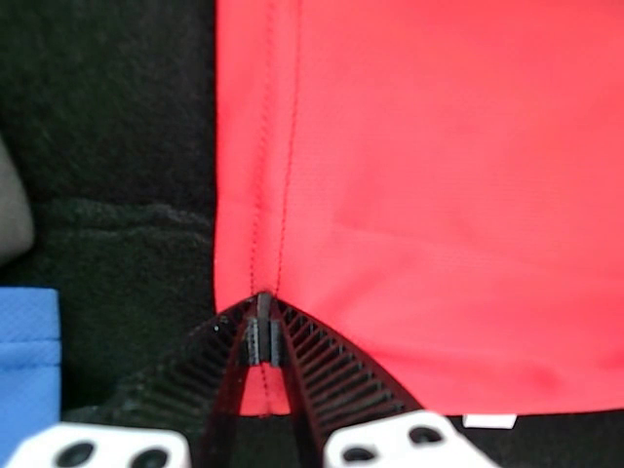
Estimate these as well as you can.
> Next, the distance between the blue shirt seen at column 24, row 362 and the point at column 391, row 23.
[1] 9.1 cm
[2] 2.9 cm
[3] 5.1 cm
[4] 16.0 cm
4
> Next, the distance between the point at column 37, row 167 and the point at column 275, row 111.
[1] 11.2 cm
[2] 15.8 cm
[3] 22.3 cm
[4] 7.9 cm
4
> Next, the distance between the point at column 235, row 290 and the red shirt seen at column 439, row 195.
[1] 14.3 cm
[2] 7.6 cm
2
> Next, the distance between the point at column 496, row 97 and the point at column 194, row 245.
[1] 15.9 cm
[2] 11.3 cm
2
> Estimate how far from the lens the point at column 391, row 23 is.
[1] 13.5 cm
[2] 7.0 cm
1
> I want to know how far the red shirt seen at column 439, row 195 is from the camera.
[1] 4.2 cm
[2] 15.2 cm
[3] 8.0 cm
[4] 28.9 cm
2
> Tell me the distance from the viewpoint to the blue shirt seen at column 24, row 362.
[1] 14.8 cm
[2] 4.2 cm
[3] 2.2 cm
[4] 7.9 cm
1
